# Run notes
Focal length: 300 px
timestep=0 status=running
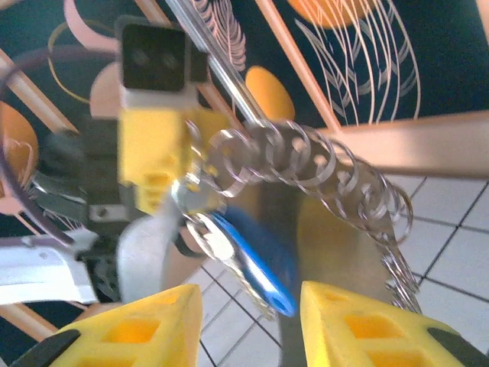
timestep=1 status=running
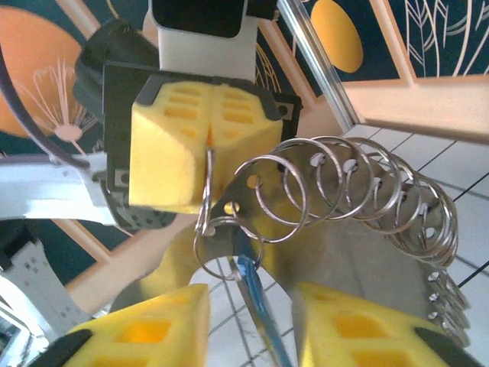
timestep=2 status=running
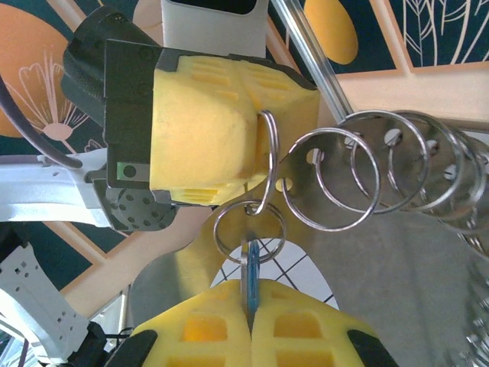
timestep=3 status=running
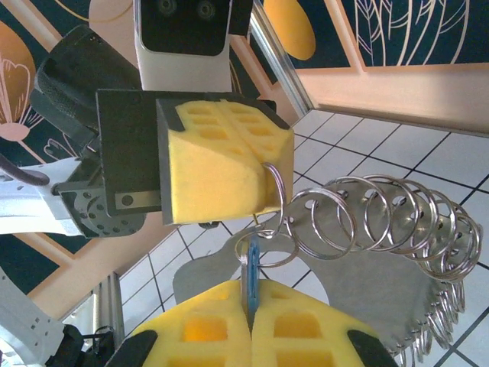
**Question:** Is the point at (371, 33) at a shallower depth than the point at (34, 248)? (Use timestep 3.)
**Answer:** yes

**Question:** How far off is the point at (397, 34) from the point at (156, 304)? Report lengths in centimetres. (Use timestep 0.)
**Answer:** 51.8 centimetres

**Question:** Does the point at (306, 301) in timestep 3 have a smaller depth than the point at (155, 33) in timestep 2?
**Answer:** yes

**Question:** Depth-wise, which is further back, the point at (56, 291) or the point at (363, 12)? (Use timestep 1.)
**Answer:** the point at (363, 12)

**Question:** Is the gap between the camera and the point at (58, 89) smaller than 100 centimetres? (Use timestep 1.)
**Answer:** yes

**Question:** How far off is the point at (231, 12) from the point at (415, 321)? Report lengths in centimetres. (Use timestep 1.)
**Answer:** 13.7 centimetres

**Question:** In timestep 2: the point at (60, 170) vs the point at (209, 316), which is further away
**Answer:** the point at (60, 170)

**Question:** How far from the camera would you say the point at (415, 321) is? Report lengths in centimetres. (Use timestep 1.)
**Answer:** 6.6 centimetres

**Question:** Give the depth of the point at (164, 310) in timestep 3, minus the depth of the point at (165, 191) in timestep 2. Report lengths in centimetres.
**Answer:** 51.6 centimetres

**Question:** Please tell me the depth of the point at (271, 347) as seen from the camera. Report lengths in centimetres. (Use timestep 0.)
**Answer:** 47.6 centimetres

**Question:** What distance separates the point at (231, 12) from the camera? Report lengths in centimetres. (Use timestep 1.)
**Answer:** 13.7 centimetres

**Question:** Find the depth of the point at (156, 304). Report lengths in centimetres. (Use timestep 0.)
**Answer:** 7.5 centimetres

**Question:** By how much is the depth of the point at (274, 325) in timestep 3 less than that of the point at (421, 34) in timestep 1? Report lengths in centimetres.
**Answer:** 43.0 centimetres

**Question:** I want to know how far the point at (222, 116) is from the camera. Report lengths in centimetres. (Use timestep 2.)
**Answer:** 7.1 centimetres

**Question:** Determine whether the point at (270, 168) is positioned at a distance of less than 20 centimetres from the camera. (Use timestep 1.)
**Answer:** yes

